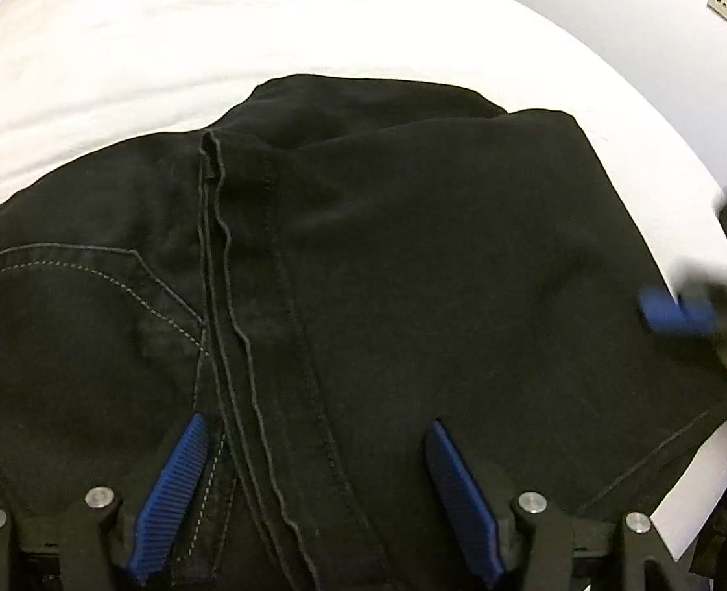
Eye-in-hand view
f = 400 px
(1) Point (x=508, y=272) and the white bed @ (x=188, y=31): which of them is farther from the lens?
Solution: white bed @ (x=188, y=31)
(2) Point (x=481, y=414) and point (x=522, y=188): which of them is farther from the lens?
Solution: point (x=522, y=188)
(3) Point (x=164, y=86) and point (x=379, y=372): which of them is farther from the lens?
Solution: point (x=164, y=86)
(4) Point (x=490, y=427) and point (x=610, y=254): which of them is farther from the lens?
Solution: point (x=610, y=254)
(5) how far apart point (x=481, y=414) and the white bed @ (x=188, y=31)
Give it in centimetres.
Solution: 38.4
(6) How far do you reckon point (x=610, y=254) is from point (x=490, y=427) (centimetres)?
Solution: 10.9
